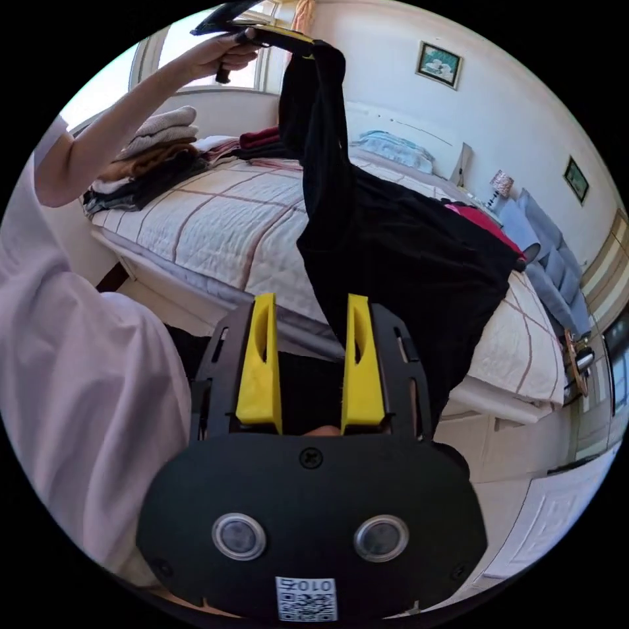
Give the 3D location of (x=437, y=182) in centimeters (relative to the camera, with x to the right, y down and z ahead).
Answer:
(96.0, -103.7, 103.4)

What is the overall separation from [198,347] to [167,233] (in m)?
0.301

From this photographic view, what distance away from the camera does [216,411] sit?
0.058 meters

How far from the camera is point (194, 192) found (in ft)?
1.236

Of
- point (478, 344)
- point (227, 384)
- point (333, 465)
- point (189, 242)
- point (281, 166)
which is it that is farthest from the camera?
point (281, 166)

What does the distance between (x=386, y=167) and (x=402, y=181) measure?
0.307 meters

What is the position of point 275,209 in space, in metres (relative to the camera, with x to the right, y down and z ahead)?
(-0.078, -0.209, 0.332)

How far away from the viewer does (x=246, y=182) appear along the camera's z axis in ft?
1.367

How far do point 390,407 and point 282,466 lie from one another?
0.141 feet

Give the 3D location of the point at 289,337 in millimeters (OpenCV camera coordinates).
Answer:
(-50, 46, 357)

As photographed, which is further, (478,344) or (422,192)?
(422,192)

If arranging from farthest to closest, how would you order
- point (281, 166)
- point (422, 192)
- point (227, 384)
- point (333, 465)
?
point (422, 192), point (281, 166), point (227, 384), point (333, 465)

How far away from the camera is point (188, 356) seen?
22.9 cm

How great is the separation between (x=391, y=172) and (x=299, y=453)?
4.046 feet

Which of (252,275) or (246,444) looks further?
(252,275)

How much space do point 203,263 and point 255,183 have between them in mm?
281

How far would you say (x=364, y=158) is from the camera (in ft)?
3.198

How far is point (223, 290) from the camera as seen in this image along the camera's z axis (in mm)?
326

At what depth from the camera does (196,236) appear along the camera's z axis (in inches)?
12.25

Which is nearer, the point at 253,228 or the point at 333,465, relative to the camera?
the point at 333,465

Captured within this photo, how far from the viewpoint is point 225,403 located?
61 mm

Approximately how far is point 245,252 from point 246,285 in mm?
58

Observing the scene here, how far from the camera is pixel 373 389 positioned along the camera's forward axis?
66 millimetres
